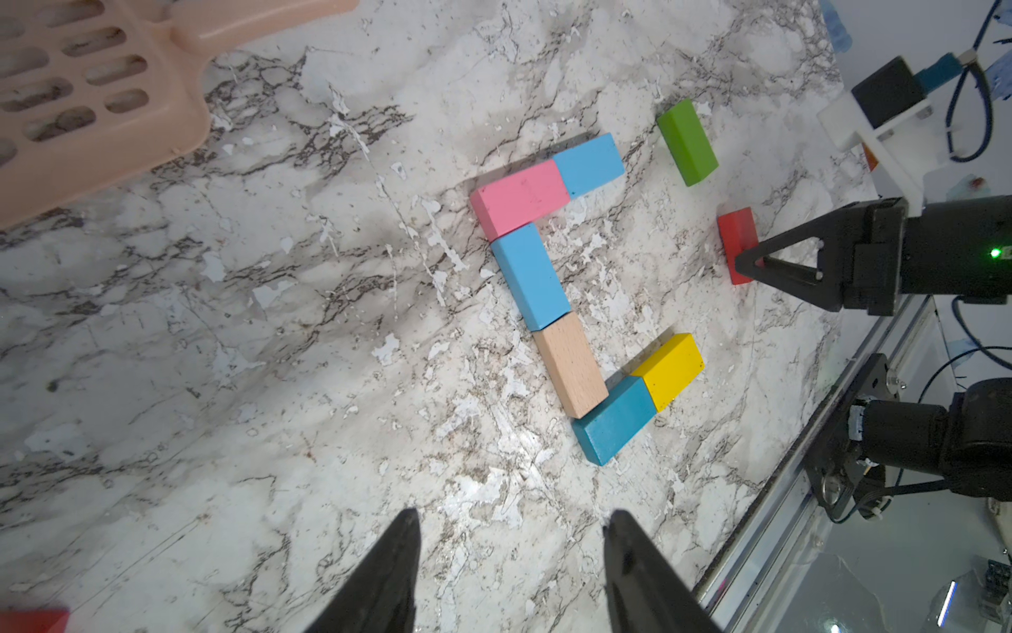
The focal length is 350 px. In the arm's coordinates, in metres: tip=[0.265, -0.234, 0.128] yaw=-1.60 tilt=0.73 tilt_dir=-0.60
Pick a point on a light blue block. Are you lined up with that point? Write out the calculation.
Light blue block: pixel (522, 256)
Where the gripper would land if lowered vertically: (420, 443)
Error right in the picture ≈ 0.055 m
Error up in the picture ≈ 0.104 m
Picture right, in the arm's axes = (cos(yaw), sin(yaw)) = (cos(-1.60), sin(-1.60)) = (-0.029, -1.000)
Picture up, in the arm's axes = (-sin(yaw), cos(yaw)) = (1.000, -0.029)
Move = error right × picture right + error up × picture up = 0.055 × (-0.029, -1.000) + 0.104 × (1.000, -0.029) = (0.102, -0.058) m
Target = tip + move = (0.265, -0.234) + (0.102, -0.058) = (0.367, -0.292) m
Distance to move = √(0.102² + (-0.058)²) = 0.117 m
Lined up (within 0.02 m)? 0.117 ≥ 0.02, so no
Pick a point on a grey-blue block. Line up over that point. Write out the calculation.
Grey-blue block: pixel (606, 429)
Where the gripper would land if lowered vertically: (420, 443)
Error right in the picture ≈ 0.120 m
Error up in the picture ≈ 0.002 m
Picture right, in the arm's axes = (cos(yaw), sin(yaw)) = (cos(-1.60), sin(-1.60)) = (-0.029, -1.000)
Picture up, in the arm's axes = (-sin(yaw), cos(yaw)) = (1.000, -0.029)
Move = error right × picture right + error up × picture up = 0.120 × (-0.029, -1.000) + 0.002 × (1.000, -0.029) = (-0.001, -0.120) m
Target = tip + move = (0.265, -0.234) + (-0.001, -0.120) = (0.264, -0.354) m
Distance to move = √((-0.001)² + (-0.120)²) = 0.120 m
Lined up before the move (within 0.02 m)? 0.120 ≥ 0.02, so no
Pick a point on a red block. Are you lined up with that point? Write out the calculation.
Red block: pixel (736, 225)
Where the gripper would land if lowered vertically: (420, 443)
Error right in the picture ≈ 0.262 m
Error up in the picture ≈ 0.156 m
Picture right, in the arm's axes = (cos(yaw), sin(yaw)) = (cos(-1.60), sin(-1.60)) = (-0.029, -1.000)
Picture up, in the arm's axes = (-sin(yaw), cos(yaw)) = (1.000, -0.029)
Move = error right × picture right + error up × picture up = 0.262 × (-0.029, -1.000) + 0.156 × (1.000, -0.029) = (0.148, -0.267) m
Target = tip + move = (0.265, -0.234) + (0.148, -0.267) = (0.413, -0.501) m
Distance to move = √(0.148² + (-0.267)²) = 0.305 m
Lined up (within 0.02 m)? 0.305 ≥ 0.02, so no
